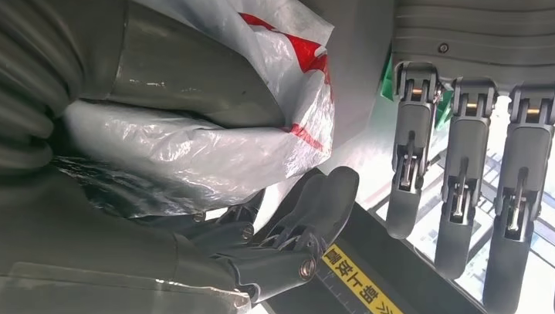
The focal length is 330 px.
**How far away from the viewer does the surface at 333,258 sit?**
about 31.3 cm

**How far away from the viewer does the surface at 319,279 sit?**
about 29.9 cm

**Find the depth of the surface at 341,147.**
about 49.0 cm

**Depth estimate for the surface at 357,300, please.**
about 28.6 cm

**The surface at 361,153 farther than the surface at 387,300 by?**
about 29.0 cm

